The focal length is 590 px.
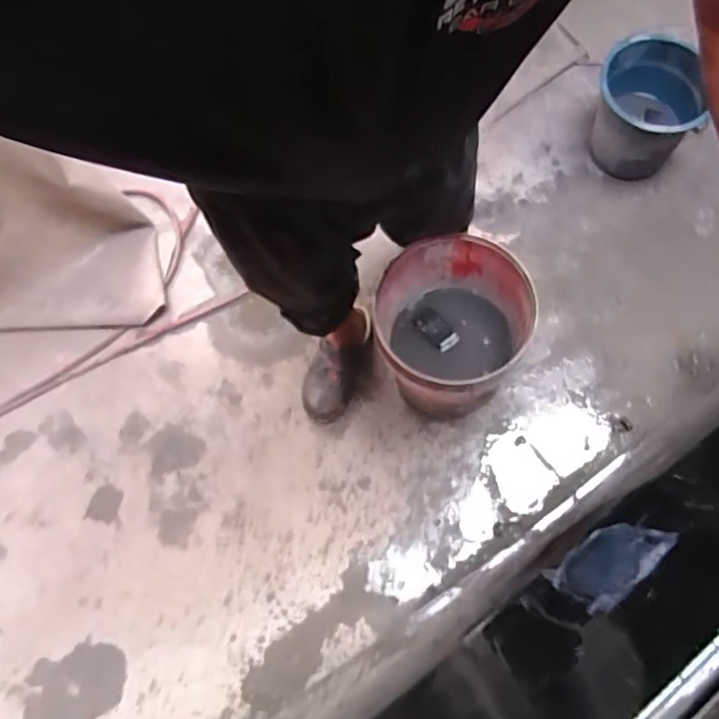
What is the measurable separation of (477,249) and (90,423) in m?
0.91

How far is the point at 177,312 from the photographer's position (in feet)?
4.68

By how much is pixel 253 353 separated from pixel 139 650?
2.072 ft

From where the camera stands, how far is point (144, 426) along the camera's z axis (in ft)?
4.48

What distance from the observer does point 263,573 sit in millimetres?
1231

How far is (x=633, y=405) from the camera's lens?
1237 millimetres

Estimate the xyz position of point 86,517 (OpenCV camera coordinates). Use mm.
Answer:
(-553, 326, 1310)

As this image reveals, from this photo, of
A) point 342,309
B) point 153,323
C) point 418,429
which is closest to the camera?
point 342,309

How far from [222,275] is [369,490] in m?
0.63

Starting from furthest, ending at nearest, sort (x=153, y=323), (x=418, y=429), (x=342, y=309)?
(x=153, y=323)
(x=418, y=429)
(x=342, y=309)

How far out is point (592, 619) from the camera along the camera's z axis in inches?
13.04

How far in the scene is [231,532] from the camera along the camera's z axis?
1.26 metres

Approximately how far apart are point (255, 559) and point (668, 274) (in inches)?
45.31

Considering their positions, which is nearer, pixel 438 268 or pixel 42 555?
pixel 438 268

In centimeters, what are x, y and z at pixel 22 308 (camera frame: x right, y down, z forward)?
(-71.5, -11.1, 138.4)

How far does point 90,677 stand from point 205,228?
3.231 feet

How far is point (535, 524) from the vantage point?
1.18 metres

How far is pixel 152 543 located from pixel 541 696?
1109mm

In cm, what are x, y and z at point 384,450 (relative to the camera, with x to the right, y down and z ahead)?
(6.0, 19.6, 128.1)

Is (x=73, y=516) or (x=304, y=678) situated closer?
(x=304, y=678)

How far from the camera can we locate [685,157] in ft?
4.66

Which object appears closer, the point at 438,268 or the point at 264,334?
the point at 438,268

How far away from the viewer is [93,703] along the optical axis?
1199 millimetres
